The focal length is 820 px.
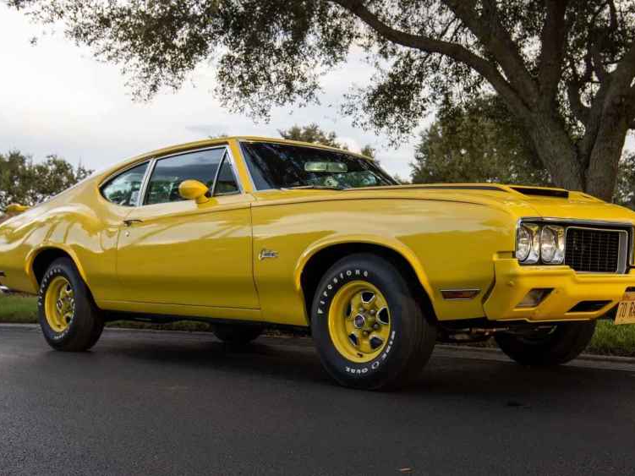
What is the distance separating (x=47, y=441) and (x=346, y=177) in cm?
325

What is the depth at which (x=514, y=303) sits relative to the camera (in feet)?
15.0

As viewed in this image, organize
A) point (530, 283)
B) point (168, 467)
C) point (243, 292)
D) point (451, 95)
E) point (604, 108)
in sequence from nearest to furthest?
point (168, 467) < point (530, 283) < point (243, 292) < point (604, 108) < point (451, 95)

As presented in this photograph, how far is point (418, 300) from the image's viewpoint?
499 cm

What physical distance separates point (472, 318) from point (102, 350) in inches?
167

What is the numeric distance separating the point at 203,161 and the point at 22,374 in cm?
213

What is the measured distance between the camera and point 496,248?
4548mm

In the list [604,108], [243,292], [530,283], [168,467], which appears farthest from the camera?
[604,108]

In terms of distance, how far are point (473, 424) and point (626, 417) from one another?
0.90m

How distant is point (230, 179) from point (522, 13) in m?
10.2

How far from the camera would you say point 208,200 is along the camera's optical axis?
6.17m

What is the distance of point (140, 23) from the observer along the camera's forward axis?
43.5 ft

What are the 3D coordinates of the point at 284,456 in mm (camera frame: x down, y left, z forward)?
(992, 149, 3696)

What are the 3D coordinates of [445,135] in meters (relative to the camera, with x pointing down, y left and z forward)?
(-2.22, -2.77, 17.61)

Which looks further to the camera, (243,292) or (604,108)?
(604,108)

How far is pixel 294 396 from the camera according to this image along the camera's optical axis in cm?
516

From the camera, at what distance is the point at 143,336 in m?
9.32

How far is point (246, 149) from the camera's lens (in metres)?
6.24

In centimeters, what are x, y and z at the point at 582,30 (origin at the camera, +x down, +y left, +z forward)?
(-381, -487, 1489)

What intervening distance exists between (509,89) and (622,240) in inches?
314

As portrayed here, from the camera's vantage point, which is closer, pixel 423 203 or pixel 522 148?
pixel 423 203

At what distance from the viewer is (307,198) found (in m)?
5.49

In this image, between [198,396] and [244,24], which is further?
[244,24]
